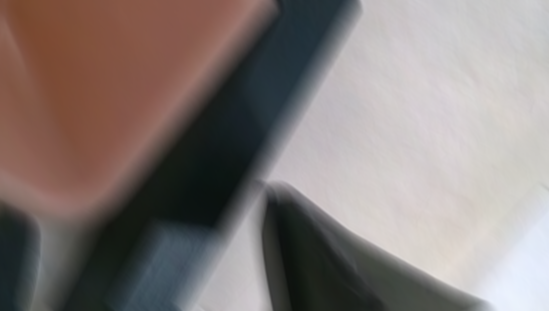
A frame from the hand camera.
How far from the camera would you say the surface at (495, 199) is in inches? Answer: It's about 9.2 inches away.
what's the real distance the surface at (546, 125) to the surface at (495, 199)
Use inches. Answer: That's roughly 1.2 inches.
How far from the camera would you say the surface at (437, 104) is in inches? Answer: The camera is 7.8 inches from the surface at (437, 104).
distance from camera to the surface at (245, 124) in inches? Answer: 5.6 inches, roughly.
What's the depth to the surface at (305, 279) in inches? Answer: Roughly 4.6 inches from the viewpoint.
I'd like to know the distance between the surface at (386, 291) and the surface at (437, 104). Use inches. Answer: That's roughly 4.6 inches.
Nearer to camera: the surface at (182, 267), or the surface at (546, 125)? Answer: Going with the surface at (182, 267).
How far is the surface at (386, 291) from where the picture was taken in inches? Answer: 3.6 inches from the camera.
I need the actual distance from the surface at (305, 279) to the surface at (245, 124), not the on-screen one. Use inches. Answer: Looks like 1.6 inches.
